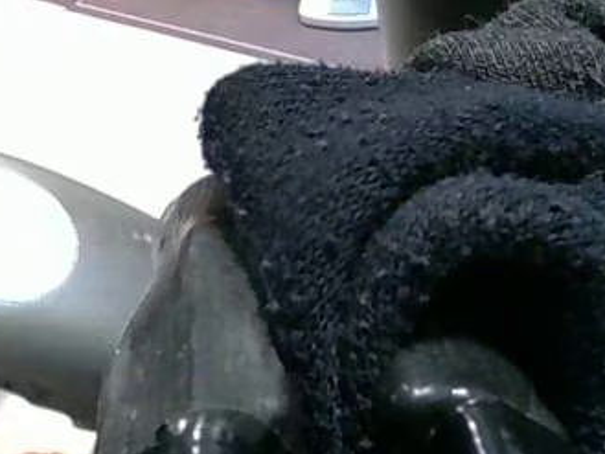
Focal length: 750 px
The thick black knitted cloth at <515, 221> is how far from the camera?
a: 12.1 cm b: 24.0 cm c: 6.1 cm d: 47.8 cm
c
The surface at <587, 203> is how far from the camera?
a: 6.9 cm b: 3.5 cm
a
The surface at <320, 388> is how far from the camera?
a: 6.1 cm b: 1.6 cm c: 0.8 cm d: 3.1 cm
a
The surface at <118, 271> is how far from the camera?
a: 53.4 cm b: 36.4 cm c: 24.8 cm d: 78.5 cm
c
